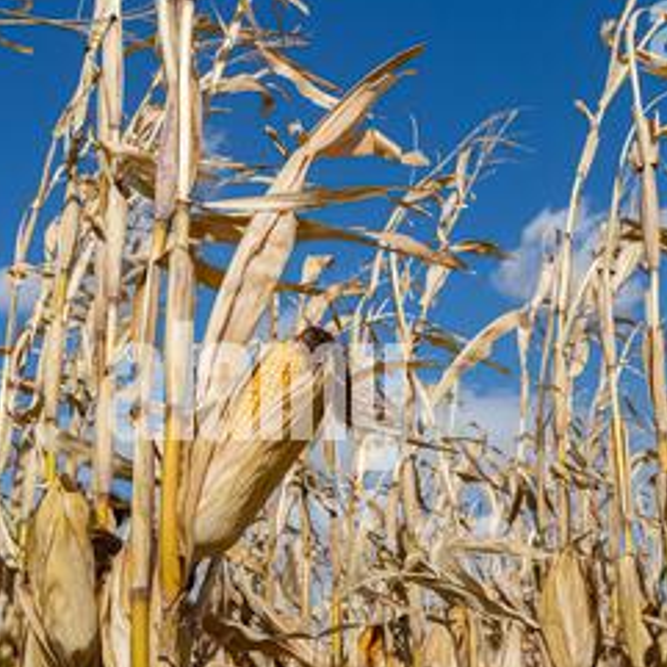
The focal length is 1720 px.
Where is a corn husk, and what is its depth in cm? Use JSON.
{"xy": [56, 601], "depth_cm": 157.3}
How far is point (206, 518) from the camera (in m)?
1.368
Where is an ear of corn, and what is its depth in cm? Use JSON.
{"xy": [256, 441], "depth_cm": 137.3}
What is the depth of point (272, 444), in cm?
137.7
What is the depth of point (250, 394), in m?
1.390
